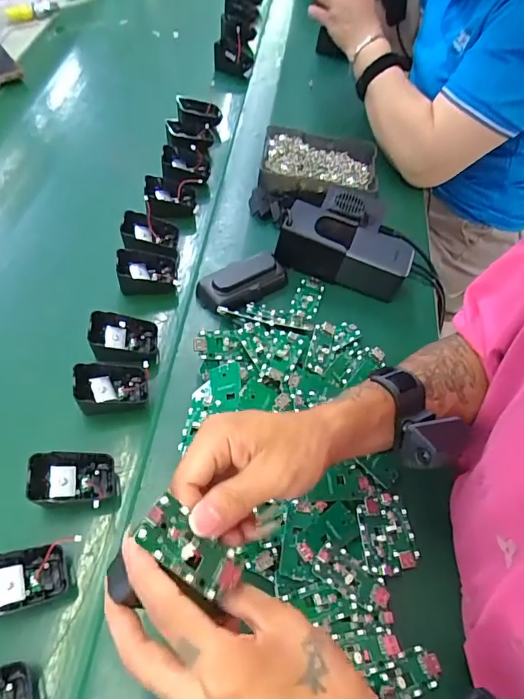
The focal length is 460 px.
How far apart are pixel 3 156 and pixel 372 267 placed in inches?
29.19

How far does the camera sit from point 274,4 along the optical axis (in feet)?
3.540

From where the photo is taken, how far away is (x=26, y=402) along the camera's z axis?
650 mm

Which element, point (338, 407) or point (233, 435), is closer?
point (233, 435)

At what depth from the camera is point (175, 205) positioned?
0.620 m

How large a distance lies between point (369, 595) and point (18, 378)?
0.533 metres

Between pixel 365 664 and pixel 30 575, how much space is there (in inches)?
10.70

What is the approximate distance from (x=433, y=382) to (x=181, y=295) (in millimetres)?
317

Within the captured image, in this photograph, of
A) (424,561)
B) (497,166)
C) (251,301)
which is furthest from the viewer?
(497,166)

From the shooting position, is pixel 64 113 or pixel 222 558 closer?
pixel 222 558

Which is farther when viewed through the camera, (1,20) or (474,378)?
(1,20)

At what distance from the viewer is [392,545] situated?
39.8 centimetres

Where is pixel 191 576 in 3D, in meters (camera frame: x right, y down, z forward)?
(-0.037, 0.120, 0.235)

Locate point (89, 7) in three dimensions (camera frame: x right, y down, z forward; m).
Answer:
(-0.347, -0.680, 0.977)

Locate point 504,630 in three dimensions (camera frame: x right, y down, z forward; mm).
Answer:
(160, 186, 299)

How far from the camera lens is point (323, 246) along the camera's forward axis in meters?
0.555

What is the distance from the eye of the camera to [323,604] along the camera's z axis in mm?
358

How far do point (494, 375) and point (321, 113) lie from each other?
674 millimetres

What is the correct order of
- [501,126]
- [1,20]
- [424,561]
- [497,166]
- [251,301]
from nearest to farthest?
[424,561] → [251,301] → [501,126] → [497,166] → [1,20]

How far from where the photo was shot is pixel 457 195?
2.583ft

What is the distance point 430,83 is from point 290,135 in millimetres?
234

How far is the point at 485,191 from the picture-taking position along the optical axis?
792 millimetres

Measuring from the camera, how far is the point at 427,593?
384 millimetres
